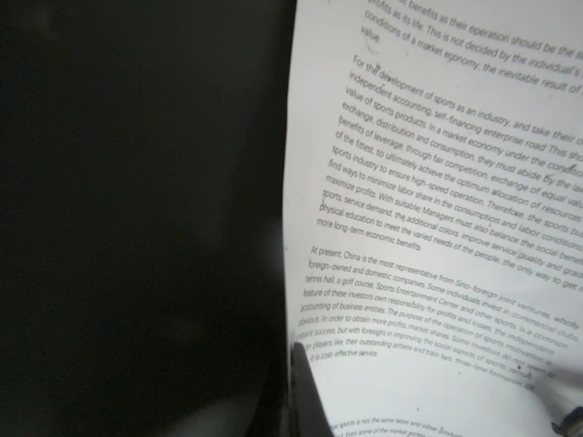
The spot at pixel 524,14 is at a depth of 8.7 centimeters.
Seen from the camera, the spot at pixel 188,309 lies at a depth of 8.2 centimeters.
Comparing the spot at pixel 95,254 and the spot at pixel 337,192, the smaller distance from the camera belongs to the spot at pixel 95,254.
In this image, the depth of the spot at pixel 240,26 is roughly 7.7 centimeters.
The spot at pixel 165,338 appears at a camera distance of 8.0 centimeters.
